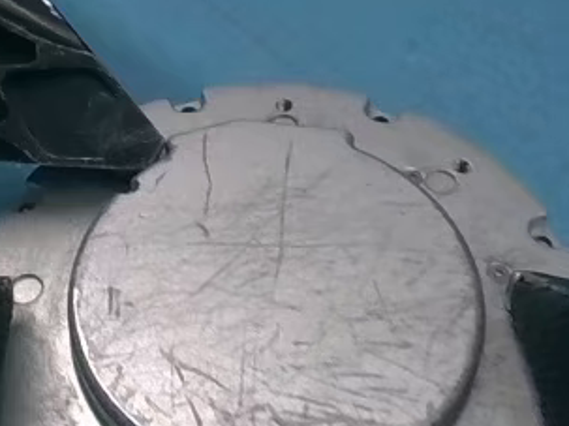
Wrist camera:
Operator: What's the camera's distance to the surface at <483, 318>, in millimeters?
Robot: around 102 mm
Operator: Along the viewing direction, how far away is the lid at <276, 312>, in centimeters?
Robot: around 9.8 cm
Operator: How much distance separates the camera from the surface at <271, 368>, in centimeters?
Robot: around 9.3 cm
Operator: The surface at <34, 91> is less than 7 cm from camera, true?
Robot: no
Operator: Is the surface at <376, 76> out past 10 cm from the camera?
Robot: yes
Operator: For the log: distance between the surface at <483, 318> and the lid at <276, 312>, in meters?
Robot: around 0.027 m
